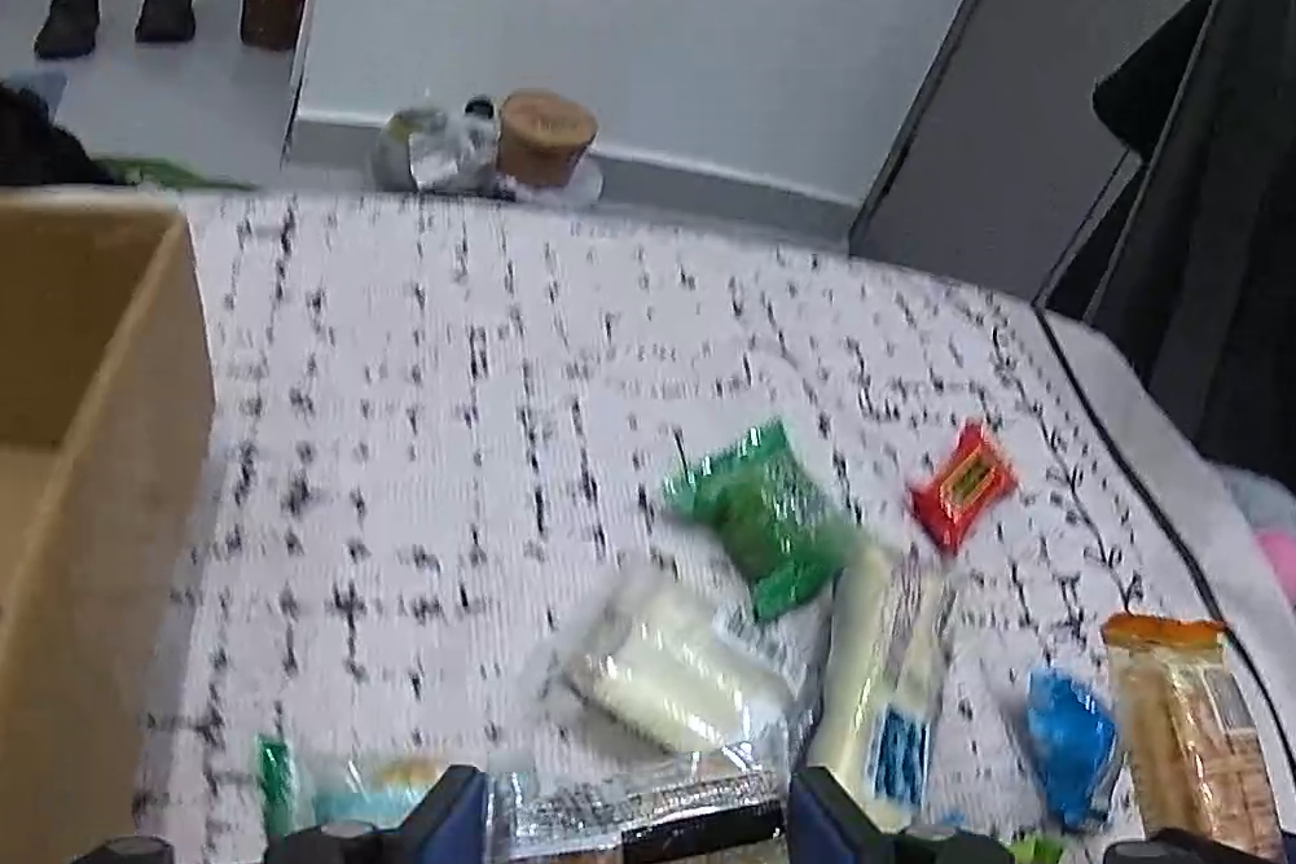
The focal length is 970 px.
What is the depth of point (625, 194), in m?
1.41
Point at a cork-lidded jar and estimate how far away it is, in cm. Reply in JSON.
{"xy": [544, 136], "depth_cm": 117.7}
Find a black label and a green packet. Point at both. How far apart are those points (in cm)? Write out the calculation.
Black label: at (646, 842), depth ≈ 14.1 cm
Green packet: at (764, 518), depth ≈ 32.2 cm
Difference in the image plane ≈ 7.0 cm
Depth difference = 32.2 - 14.1 = 18.1 cm
Total distance = √(difference in the image plane² + depth difference²) = √(7.0² + 18.1²) = 19.4 cm
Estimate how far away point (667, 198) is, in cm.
143.1
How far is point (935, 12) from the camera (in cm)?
123.9
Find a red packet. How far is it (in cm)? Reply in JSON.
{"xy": [967, 486], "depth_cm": 37.5}
